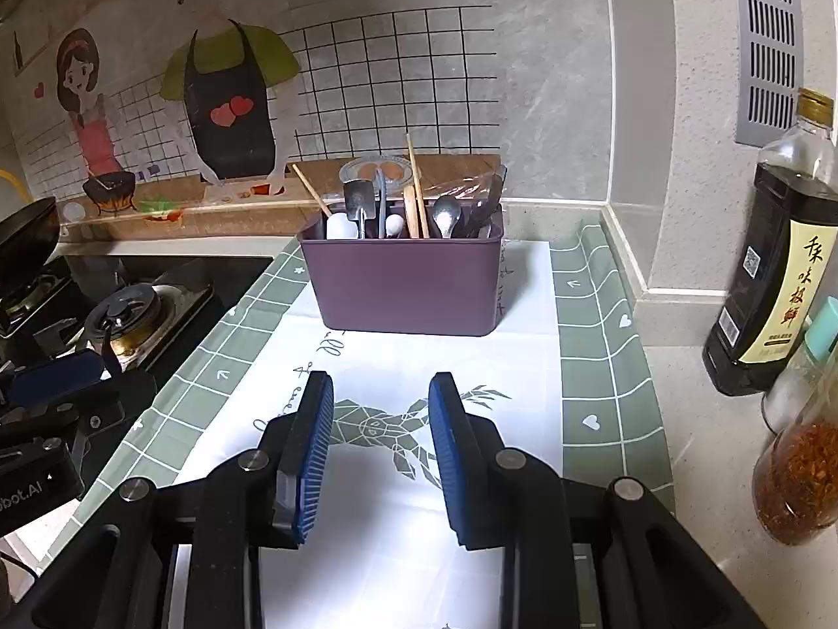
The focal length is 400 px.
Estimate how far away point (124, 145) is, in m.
0.639
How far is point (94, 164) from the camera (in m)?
0.691
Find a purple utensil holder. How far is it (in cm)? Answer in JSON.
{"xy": [434, 287], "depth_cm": 36.3}
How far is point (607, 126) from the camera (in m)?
0.415
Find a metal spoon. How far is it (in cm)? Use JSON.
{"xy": [445, 210], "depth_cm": 39.8}
